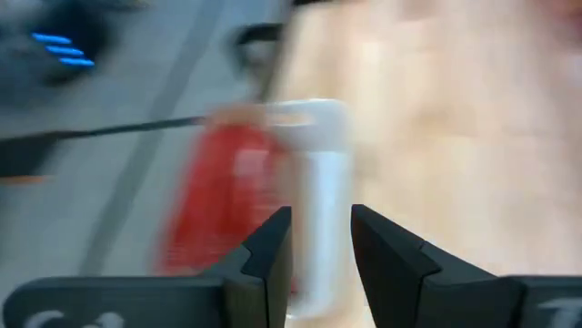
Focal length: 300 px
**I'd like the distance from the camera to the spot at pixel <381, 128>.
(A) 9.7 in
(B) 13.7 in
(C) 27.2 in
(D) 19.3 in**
B

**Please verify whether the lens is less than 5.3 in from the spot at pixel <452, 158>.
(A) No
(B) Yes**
A

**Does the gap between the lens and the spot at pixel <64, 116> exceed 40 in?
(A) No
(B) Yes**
B

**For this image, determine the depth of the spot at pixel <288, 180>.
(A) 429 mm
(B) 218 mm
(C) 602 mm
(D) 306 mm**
D

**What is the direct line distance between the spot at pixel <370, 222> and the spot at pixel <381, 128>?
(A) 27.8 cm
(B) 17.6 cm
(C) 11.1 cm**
A

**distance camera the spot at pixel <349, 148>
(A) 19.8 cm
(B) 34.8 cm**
B

